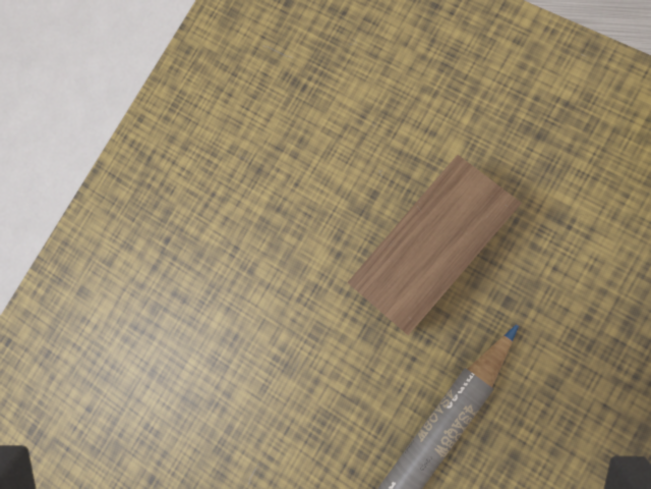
How far away does the marker at (449, 419) sit from the point where this was shot? In mm, please. Answer: Around 245 mm
How far away does the block at (433, 243) sit from the point where this was shot? In mm, please. Answer: Around 236 mm
How far away does the spot at pixel (559, 355) sit from the point where this was shot? In mm, please. Answer: Around 257 mm
How far away does the spot at pixel (632, 368) sit from the point where this was shot? In mm, please. Answer: Around 252 mm
How far away does the spot at pixel (419, 212) sit from the point where this was shot? In mm, please. Answer: Around 239 mm
How far away does the spot at pixel (23, 254) sit from the point where this was shot? In mm, please. Answer: Around 1245 mm
